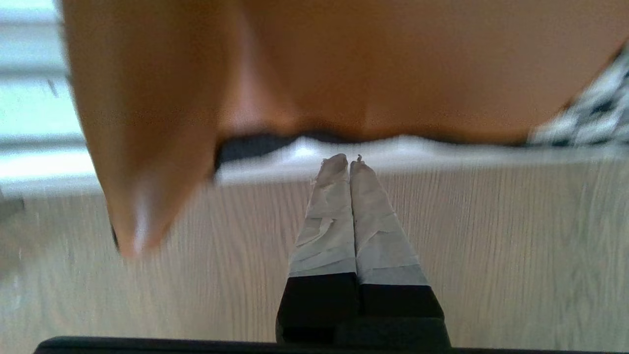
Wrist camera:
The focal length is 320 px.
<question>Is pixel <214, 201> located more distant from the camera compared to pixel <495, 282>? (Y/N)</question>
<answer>N</answer>
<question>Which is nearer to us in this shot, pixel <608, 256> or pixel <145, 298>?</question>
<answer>pixel <145, 298></answer>
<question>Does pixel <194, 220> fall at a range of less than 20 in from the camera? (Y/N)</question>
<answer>Y</answer>
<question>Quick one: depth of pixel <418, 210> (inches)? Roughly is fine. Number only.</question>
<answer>13</answer>
